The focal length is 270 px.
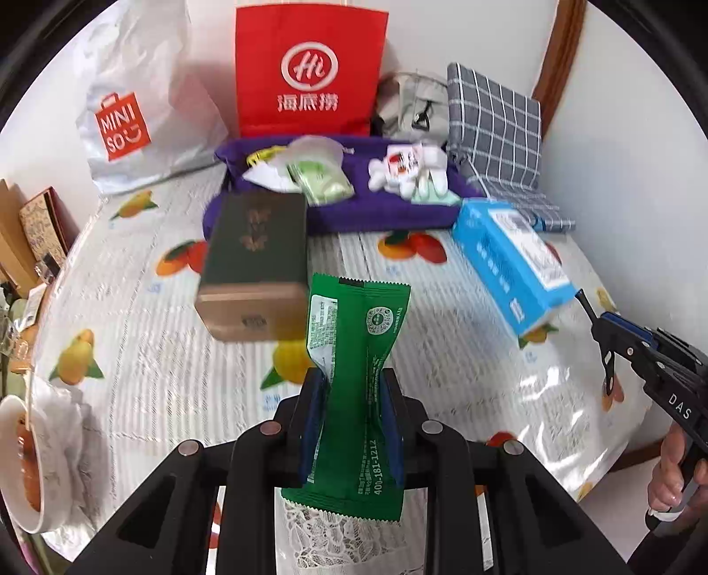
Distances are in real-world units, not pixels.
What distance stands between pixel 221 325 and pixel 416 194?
0.285 meters

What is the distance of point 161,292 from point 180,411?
123mm

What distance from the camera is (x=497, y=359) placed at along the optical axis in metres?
0.229

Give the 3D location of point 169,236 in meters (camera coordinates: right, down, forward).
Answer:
(-0.214, -0.084, 0.263)

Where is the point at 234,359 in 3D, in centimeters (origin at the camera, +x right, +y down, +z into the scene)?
(-9.1, 4.1, 19.9)

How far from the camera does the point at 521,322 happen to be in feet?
0.780

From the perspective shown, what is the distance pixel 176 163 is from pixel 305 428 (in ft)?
1.373

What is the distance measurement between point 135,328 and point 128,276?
7.5 cm

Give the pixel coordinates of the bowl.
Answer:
(18, 460)

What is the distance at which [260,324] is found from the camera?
7.44 inches

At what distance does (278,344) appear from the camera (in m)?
0.213

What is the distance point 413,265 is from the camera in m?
0.283

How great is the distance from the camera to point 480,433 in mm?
188

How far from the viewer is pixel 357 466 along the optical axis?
0.328 feet

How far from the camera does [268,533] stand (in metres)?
0.041

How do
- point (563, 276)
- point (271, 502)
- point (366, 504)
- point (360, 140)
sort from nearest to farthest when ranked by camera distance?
point (271, 502) < point (366, 504) < point (563, 276) < point (360, 140)

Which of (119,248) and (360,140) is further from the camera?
(360,140)

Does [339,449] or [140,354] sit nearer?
[339,449]
